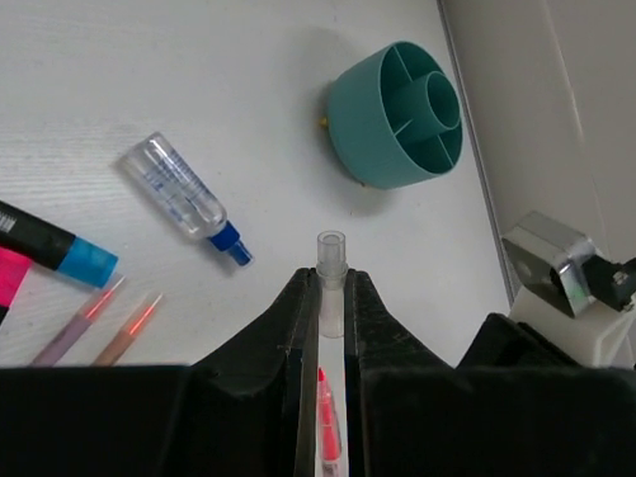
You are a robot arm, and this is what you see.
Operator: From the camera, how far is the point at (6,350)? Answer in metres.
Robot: Approximately 0.324 metres.
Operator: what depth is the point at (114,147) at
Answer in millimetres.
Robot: Roughly 389 millimetres.
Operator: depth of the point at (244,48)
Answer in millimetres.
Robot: That's 490 millimetres.
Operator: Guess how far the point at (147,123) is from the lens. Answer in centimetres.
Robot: The camera is 41.1 centimetres from the point at (147,123).
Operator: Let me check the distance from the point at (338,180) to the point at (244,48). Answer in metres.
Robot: 0.167 metres or so.
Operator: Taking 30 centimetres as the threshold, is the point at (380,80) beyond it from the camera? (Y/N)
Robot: Y
